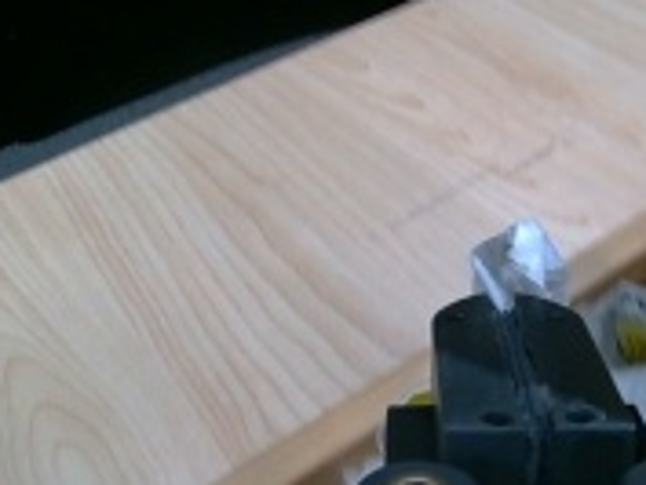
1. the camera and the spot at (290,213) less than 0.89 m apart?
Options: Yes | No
Yes
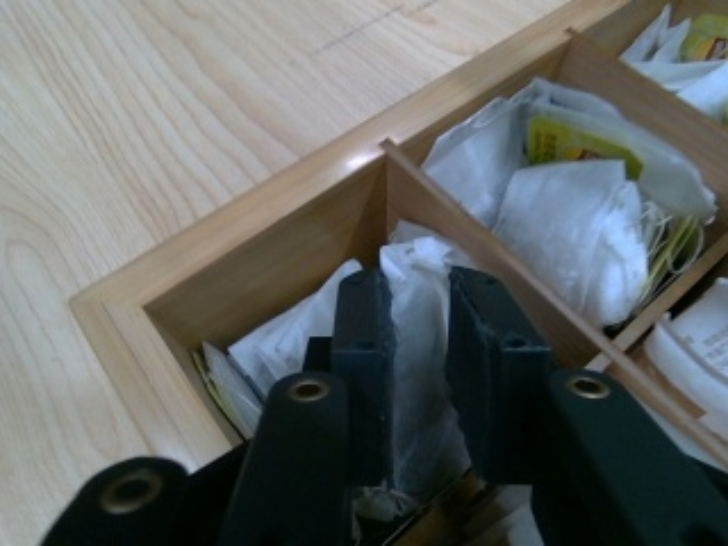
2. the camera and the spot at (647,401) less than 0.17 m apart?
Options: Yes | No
Yes
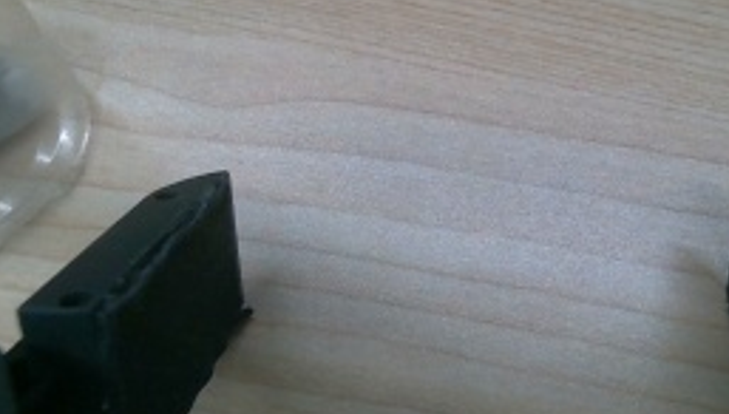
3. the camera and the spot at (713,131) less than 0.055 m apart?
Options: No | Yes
No
